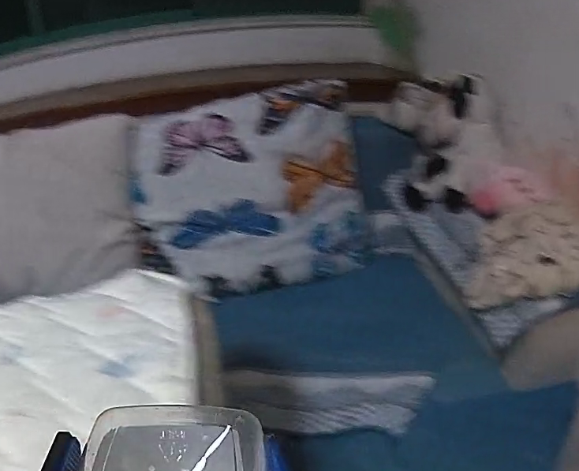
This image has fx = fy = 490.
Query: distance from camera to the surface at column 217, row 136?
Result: ~45.3 inches
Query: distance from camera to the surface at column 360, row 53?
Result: ~77.1 inches
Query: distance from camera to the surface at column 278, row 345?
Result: ~39.3 inches
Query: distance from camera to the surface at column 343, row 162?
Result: ~49.3 inches
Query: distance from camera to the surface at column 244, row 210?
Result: ~45.9 inches
